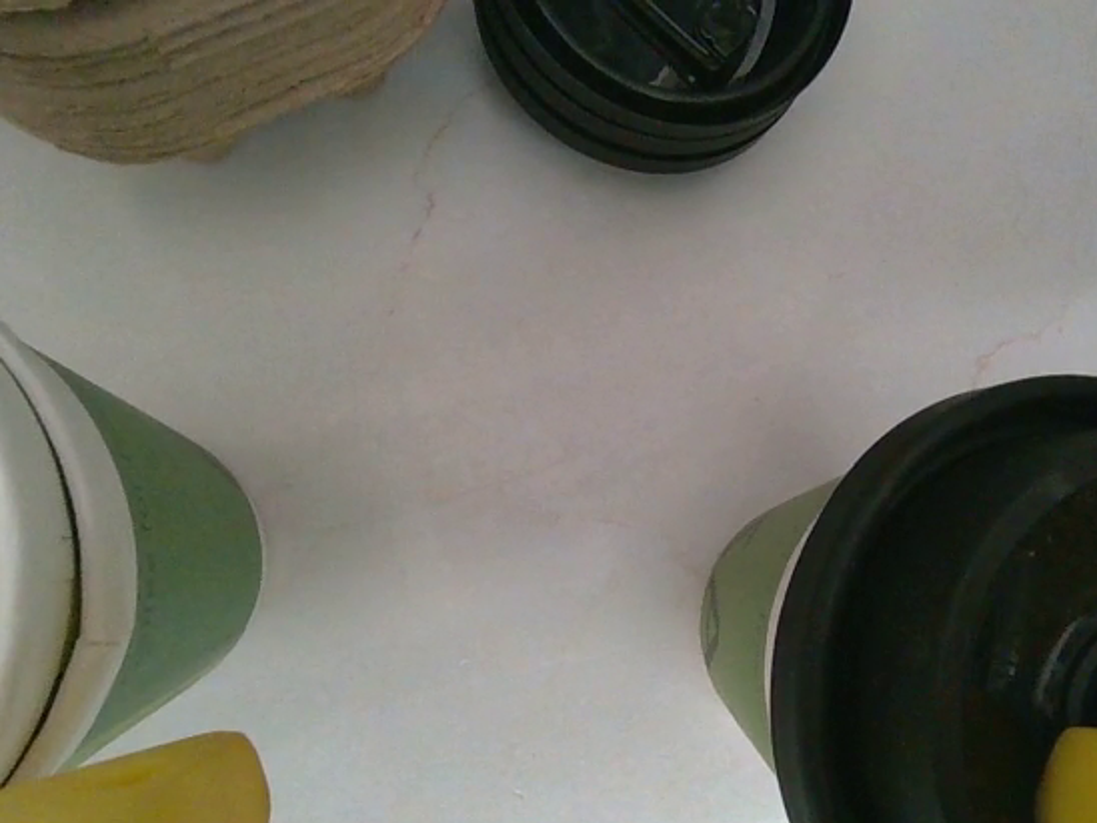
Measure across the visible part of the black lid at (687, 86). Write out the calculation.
Physical span ≈ 7.3 cm
Endpoints: (505, 86), (807, 86)
Span in the image = 807 - 505 = 302 px
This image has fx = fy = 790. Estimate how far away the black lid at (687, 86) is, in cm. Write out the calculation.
Distance from the camera = focal length · physical span / span in the image = 790 · 7.3 / 302 = 19.1 cm
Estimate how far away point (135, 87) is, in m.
0.137
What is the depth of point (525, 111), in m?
0.216
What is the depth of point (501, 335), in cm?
21.0
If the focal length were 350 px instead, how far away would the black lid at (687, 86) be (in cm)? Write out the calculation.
Distance from the camera = focal length · physical span / span in the image = 350 · 7.3 / 302 = 8.5 cm
